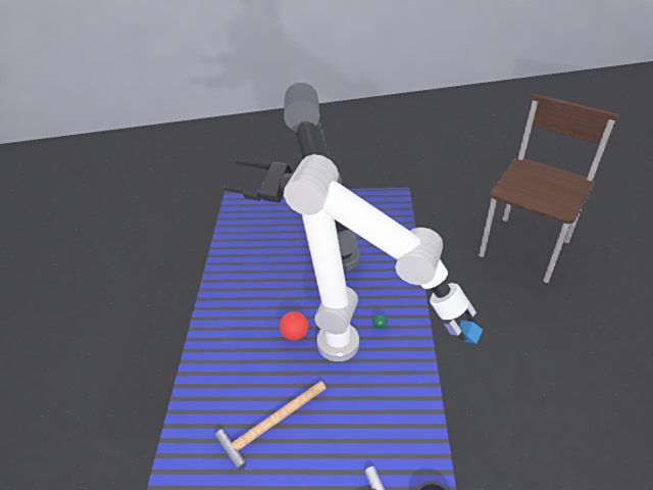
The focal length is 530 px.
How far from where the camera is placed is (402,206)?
1982 millimetres

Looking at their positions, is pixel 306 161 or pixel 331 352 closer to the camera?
pixel 306 161

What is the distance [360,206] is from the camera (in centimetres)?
115.7

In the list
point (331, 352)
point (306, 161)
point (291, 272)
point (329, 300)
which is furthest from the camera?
point (291, 272)

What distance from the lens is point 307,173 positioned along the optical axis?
1113mm

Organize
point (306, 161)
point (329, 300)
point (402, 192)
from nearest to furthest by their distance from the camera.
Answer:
point (306, 161), point (329, 300), point (402, 192)

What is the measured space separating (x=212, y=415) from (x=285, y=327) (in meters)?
0.307

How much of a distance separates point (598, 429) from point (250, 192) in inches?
74.36

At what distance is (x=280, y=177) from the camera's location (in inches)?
57.46

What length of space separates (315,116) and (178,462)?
0.934 m

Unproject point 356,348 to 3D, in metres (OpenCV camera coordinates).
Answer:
(0.086, 0.295, 1.497)

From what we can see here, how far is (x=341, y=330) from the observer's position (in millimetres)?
1398

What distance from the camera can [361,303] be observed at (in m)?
1.646

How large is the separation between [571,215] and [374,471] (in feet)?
6.271

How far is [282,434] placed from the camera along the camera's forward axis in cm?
134.2

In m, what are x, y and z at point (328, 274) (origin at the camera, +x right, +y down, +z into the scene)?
(0.004, 0.071, 1.289)

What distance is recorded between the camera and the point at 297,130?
1381 mm

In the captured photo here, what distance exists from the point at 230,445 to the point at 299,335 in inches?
14.05

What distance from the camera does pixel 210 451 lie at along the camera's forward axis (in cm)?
131.6

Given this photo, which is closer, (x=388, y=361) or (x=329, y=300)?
(x=329, y=300)

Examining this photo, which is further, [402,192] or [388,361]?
[402,192]

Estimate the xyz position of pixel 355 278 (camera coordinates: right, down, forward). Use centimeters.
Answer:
(9.5, 10.9, 172.6)

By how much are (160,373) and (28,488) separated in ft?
2.304
